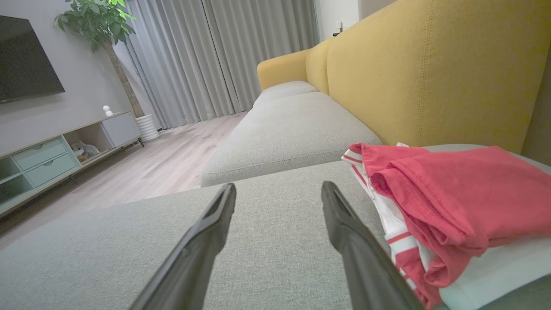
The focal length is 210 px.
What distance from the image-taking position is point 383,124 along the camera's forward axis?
654 mm

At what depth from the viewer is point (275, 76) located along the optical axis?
263.5 cm

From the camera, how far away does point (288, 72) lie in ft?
8.449

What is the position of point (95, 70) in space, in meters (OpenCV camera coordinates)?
(-2.333, -1.315, 2.651)

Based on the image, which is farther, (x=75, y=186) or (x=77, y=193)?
(x=75, y=186)

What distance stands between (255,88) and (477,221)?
364.0cm

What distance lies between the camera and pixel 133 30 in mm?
2580

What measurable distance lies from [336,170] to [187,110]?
380.1 centimetres

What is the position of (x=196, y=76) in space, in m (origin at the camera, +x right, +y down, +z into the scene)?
(-1.283, -1.552, 3.407)

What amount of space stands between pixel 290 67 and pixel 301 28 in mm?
1053

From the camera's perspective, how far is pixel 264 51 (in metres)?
3.241

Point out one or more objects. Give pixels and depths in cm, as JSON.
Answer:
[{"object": "yellow backrest", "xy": [431, 68], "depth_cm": 45.0}, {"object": "low TV cabinet", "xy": [56, 155], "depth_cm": 174.9}, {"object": "garment", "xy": [443, 206], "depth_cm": 15.7}]

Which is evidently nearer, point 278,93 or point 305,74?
point 278,93

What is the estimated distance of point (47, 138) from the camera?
1.669m

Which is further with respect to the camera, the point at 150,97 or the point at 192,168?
the point at 150,97

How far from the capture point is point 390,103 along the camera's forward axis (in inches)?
23.41

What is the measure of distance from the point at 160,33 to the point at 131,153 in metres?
1.965

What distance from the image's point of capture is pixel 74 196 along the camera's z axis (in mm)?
1723
